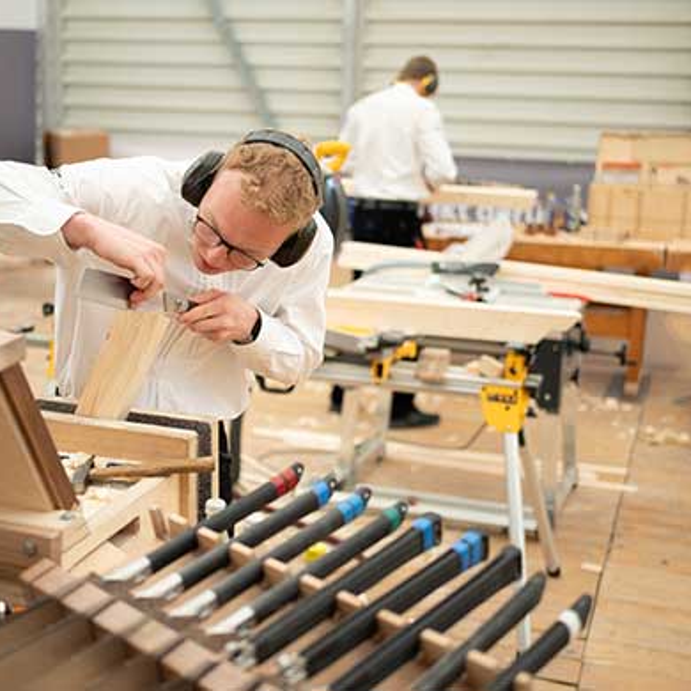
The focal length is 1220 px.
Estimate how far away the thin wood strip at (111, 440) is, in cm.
181.2
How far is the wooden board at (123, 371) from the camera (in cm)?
191.6
